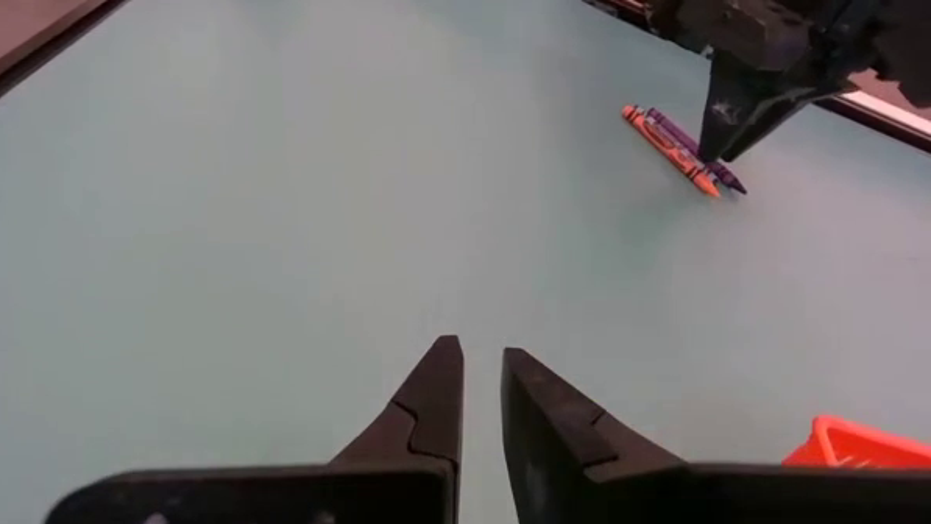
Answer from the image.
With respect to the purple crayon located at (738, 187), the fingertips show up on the left side of the frame.
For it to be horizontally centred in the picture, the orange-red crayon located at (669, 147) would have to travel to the left.
